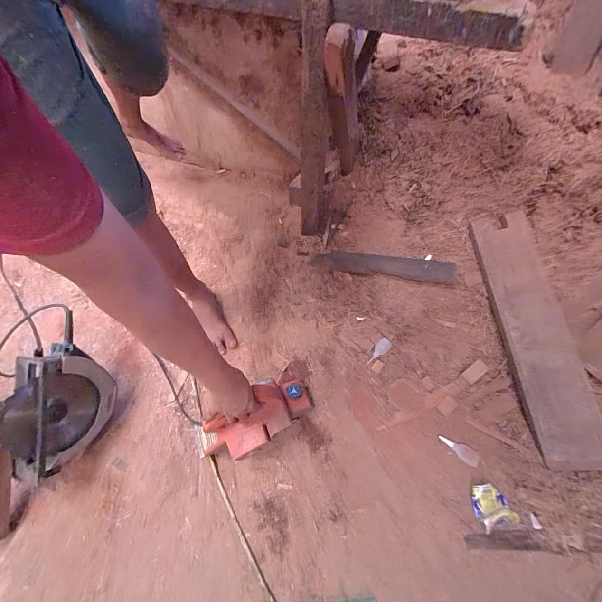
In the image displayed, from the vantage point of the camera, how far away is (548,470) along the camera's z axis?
0.692 m

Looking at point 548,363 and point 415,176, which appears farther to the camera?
point 415,176

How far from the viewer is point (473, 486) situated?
2.245 ft

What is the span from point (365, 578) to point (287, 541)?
0.574 feet

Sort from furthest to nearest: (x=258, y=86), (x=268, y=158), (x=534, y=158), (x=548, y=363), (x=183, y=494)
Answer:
(x=268, y=158), (x=258, y=86), (x=534, y=158), (x=548, y=363), (x=183, y=494)

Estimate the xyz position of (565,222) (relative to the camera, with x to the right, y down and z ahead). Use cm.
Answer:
(79.5, -23.5, 85.2)

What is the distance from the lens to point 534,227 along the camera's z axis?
857 millimetres

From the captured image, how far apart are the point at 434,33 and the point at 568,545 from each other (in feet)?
3.780

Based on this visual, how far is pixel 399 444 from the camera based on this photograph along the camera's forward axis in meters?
0.732

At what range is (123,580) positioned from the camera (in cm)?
57.8

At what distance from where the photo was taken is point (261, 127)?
113.5cm

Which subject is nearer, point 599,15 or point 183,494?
point 183,494

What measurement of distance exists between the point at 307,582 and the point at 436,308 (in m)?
0.774

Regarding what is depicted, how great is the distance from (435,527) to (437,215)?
33.96 inches

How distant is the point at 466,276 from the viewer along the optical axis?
2.987ft

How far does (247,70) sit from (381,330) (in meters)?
1.011

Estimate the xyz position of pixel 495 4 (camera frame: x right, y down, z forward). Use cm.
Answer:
(37.3, -56.8, 54.4)

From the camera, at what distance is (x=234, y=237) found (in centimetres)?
113.1

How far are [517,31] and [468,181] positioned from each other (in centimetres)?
39.2

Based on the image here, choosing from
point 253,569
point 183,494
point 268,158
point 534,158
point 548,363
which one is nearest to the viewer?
point 253,569

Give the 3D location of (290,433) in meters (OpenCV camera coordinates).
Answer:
(-0.028, 0.343, 0.735)

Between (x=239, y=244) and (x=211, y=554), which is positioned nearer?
(x=211, y=554)

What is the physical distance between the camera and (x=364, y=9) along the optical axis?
0.609 meters
